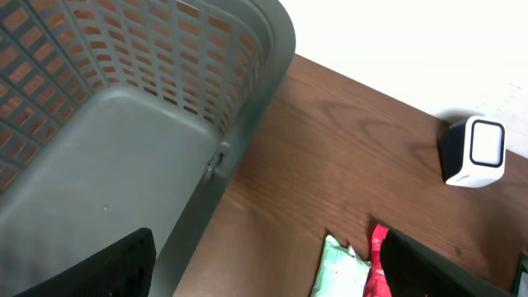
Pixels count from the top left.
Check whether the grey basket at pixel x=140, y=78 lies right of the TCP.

no

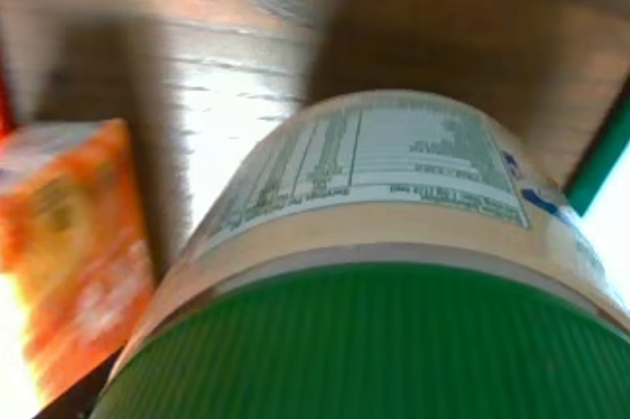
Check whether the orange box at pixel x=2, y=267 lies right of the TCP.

no

